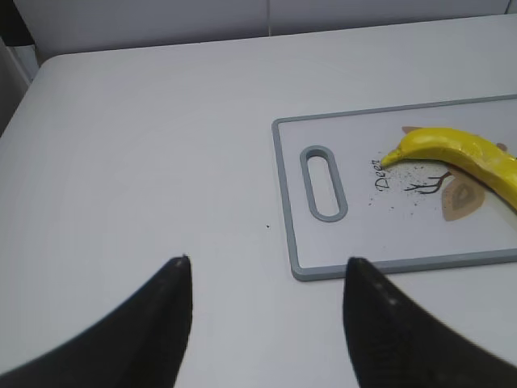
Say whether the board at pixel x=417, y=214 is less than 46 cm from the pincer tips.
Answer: Yes.
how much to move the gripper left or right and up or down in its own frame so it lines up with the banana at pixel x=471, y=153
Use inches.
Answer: right by 8.1 and down by 1.7
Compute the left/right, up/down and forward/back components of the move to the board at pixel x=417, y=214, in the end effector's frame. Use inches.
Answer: right by 5.9, down by 3.8 and forward by 9.7
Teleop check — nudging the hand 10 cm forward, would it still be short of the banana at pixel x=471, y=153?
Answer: Yes.
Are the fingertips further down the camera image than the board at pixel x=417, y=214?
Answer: Yes.
